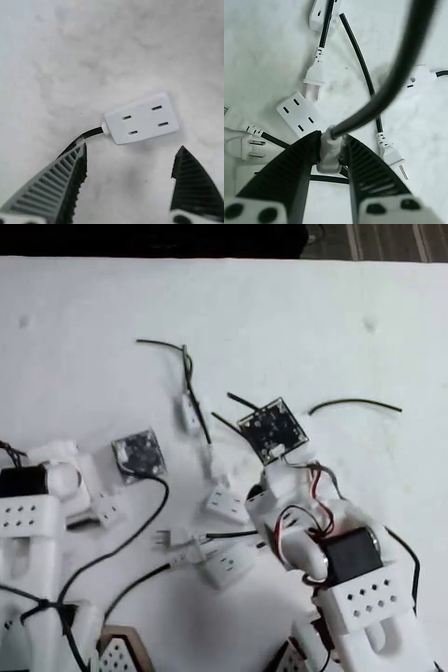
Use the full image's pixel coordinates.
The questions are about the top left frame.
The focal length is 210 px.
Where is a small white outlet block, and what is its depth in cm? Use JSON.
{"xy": [141, 119], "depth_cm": 14.2}
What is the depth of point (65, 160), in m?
0.11
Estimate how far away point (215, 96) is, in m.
0.14
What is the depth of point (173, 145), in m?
0.16
